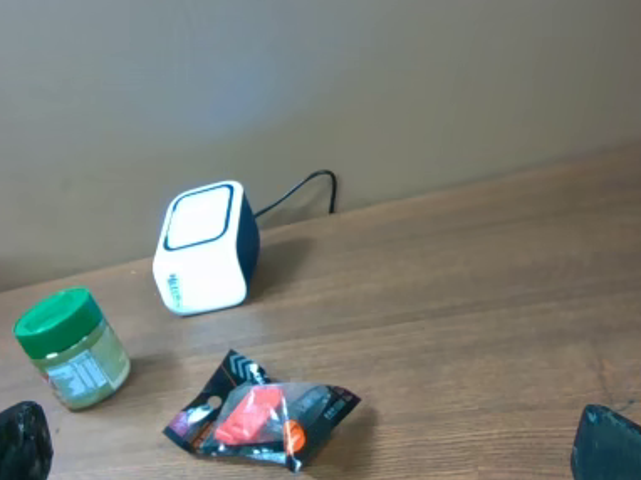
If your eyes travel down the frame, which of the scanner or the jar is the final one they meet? The jar
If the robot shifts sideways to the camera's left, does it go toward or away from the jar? Toward
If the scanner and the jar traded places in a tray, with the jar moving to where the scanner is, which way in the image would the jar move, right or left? Right
